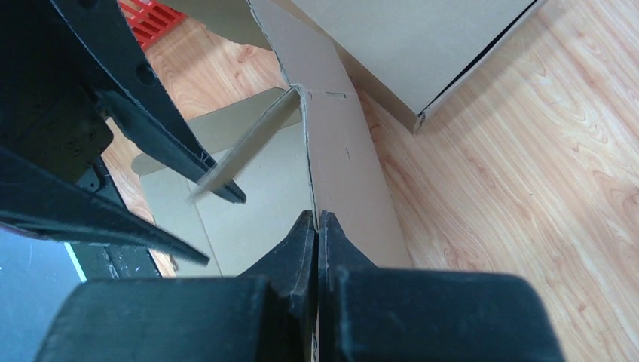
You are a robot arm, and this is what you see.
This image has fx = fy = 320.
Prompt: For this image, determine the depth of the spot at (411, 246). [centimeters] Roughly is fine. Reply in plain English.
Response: Looks like 39 centimetres.

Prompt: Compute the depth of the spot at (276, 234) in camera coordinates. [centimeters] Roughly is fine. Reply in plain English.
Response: Maybe 41 centimetres.

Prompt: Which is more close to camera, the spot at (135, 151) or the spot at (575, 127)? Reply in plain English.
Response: It's the spot at (575, 127).

